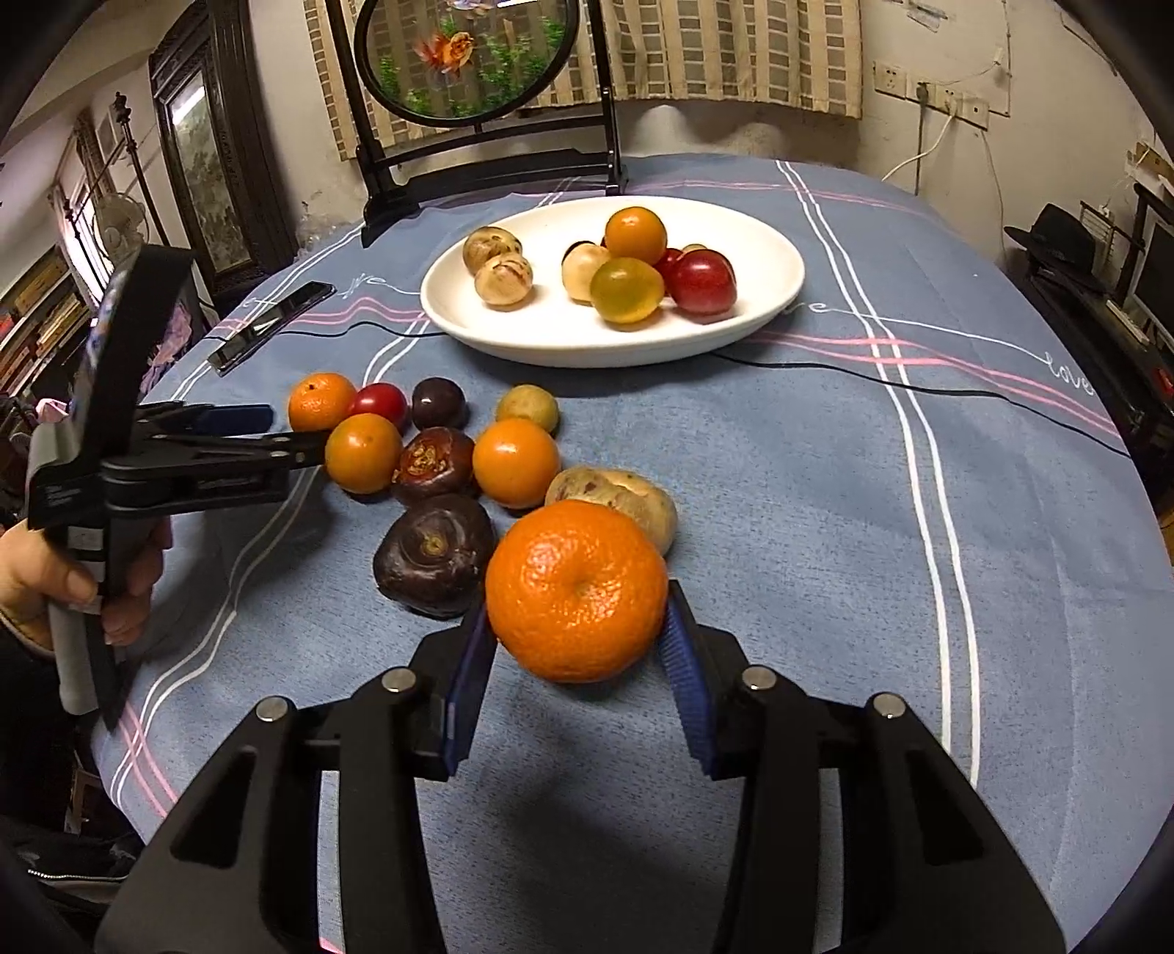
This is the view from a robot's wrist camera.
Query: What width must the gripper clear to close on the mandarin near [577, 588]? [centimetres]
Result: 4.2
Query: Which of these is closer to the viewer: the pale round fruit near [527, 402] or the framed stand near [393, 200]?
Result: pale round fruit
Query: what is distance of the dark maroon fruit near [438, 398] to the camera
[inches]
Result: 8.3
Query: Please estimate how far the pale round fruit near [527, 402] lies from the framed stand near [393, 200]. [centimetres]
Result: 55.4
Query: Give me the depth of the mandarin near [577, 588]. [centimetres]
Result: 9.7
